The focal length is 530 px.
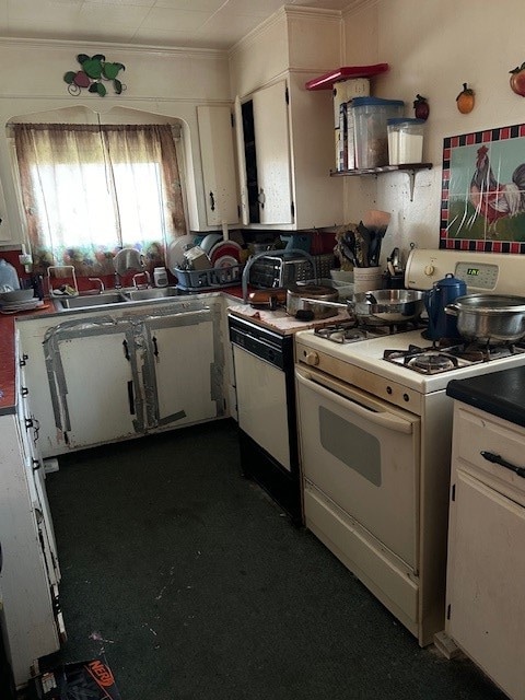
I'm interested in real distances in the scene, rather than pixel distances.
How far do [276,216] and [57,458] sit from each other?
1.96 meters

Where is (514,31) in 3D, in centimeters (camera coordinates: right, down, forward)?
(90, -114, 188)

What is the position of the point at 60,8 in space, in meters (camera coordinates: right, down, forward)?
(-0.97, -1.64, 2.52)

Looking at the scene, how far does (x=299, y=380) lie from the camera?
2.09 metres

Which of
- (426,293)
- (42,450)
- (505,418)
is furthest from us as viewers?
(42,450)

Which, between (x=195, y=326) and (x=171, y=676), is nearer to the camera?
(x=171, y=676)

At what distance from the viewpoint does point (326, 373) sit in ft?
6.44

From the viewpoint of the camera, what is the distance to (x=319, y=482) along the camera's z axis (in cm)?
213

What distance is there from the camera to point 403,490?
5.30 feet

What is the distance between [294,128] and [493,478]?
2.17 m

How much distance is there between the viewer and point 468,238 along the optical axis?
7.20 feet

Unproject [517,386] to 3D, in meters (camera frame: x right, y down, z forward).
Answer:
(0.65, 0.09, 1.34)

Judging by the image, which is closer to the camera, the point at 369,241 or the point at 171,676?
the point at 171,676

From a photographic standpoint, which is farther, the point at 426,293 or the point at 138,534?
the point at 138,534

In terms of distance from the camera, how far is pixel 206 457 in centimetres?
308

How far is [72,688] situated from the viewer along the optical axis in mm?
1557

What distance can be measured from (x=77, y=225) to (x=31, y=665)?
8.55 ft

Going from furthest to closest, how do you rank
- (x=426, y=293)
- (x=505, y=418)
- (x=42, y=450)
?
(x=42, y=450), (x=426, y=293), (x=505, y=418)

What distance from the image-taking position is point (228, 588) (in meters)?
2.02

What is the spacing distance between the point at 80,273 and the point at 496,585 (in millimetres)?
3046

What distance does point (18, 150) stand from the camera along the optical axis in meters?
3.25

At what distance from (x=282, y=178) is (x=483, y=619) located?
2.36 metres

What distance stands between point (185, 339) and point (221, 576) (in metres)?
1.53
